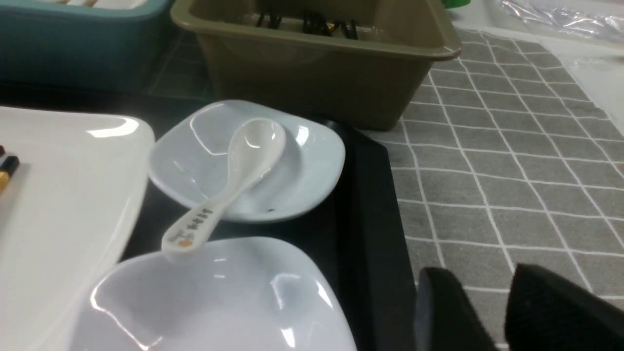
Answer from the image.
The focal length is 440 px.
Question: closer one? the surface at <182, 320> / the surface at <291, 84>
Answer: The surface at <182, 320>, by the look of it.

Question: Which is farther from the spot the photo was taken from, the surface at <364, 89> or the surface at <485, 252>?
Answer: The surface at <364, 89> is further.

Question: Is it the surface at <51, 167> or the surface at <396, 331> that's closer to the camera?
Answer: It looks like the surface at <396, 331> is nearer.

